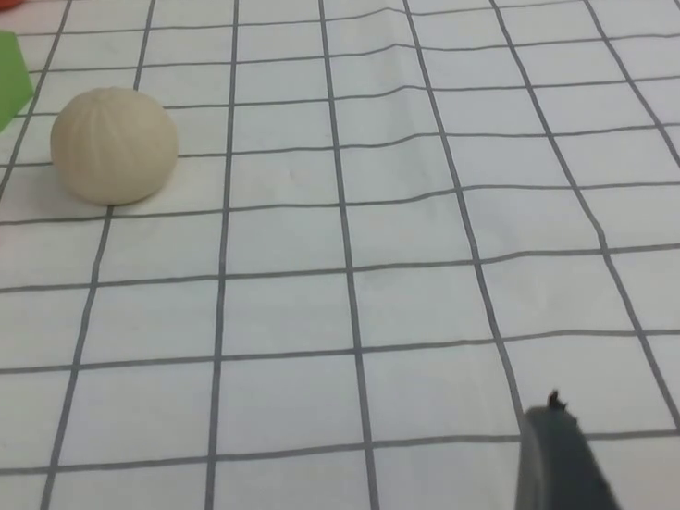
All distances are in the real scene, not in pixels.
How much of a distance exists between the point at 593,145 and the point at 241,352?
184mm

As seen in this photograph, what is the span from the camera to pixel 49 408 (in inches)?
10.64

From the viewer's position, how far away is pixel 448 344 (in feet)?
0.938

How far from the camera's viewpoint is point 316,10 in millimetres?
470

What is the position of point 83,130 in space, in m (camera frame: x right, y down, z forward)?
(-0.100, -0.049, 0.325)

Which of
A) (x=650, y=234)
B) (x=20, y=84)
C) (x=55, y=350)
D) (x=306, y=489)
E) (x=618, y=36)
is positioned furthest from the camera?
(x=618, y=36)

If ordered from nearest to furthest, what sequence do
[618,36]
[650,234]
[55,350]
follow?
1. [55,350]
2. [650,234]
3. [618,36]

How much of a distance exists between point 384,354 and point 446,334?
2.3 centimetres

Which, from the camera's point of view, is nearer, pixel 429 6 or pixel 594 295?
pixel 594 295

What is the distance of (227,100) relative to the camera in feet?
1.329

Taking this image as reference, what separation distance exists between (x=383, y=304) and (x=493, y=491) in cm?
8.1

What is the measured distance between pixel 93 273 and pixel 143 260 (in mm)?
19

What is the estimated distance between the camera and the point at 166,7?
0.476 meters

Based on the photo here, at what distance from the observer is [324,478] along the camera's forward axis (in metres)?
0.249

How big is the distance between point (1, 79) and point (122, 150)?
0.099 metres

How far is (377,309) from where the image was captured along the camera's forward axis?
0.981ft

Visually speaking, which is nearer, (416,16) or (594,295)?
(594,295)

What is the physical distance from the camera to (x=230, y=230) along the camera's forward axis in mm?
334

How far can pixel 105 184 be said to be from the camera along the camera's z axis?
33.1 centimetres

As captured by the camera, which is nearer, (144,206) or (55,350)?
(55,350)

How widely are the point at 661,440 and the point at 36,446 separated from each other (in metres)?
0.192

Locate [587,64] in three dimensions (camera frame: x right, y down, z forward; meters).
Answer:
(0.121, -0.093, 0.418)

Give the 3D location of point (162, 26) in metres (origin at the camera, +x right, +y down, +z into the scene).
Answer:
(-0.098, -0.126, 0.461)
